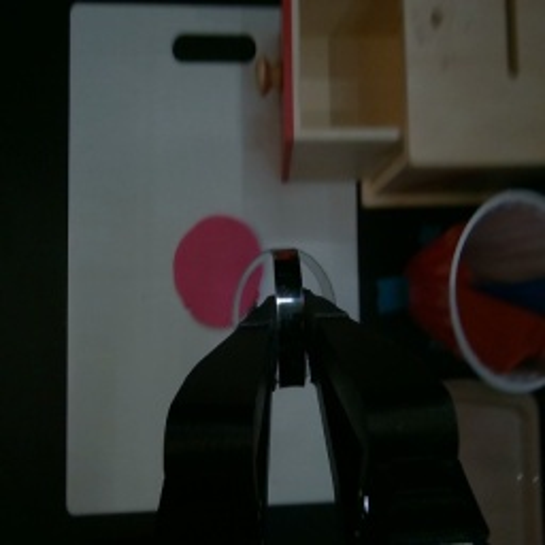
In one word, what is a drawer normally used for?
Storage
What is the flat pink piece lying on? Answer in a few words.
A white cutting board
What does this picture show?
A dark gripper holds a ring-shaped tool over a white board with a flat pink piece on it, beside an open wooden drawer and a cup.
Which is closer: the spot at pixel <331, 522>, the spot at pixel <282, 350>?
The spot at pixel <282, 350>
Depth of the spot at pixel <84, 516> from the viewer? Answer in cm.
About 29.8 cm
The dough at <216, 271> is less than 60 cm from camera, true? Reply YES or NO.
YES
